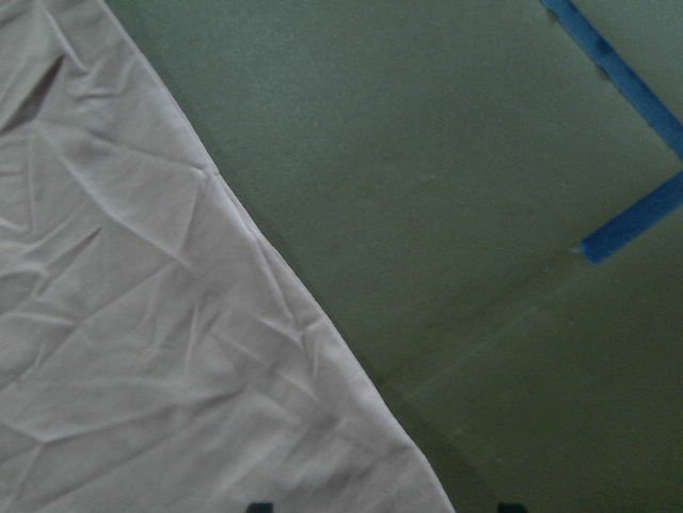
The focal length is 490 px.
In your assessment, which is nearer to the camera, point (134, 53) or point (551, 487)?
point (551, 487)

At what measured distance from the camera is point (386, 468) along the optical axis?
0.161 meters

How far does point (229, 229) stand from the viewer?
0.179 m

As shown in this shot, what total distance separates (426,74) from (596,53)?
0.067 m

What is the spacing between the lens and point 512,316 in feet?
0.563

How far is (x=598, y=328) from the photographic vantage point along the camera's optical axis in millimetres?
169

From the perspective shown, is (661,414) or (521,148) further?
(521,148)

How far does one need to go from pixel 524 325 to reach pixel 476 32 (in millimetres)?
118

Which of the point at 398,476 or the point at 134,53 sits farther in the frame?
the point at 134,53

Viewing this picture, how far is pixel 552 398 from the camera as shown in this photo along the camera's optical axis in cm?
16.5

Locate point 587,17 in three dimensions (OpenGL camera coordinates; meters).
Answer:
(0.099, 0.096, -0.198)

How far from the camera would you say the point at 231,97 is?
0.196 metres

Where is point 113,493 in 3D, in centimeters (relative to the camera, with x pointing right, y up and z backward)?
(-7.6, -7.9, -16.3)

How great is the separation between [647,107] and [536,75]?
43mm

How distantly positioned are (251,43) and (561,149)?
0.129 metres

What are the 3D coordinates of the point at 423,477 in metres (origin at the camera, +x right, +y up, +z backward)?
(0.026, -0.072, -0.160)

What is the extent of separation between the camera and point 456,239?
17.9 cm

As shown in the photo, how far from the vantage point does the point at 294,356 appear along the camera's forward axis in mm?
170

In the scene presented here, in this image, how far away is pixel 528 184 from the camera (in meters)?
0.183

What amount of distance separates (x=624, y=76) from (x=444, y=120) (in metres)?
0.073

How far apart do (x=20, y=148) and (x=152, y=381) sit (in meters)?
0.108
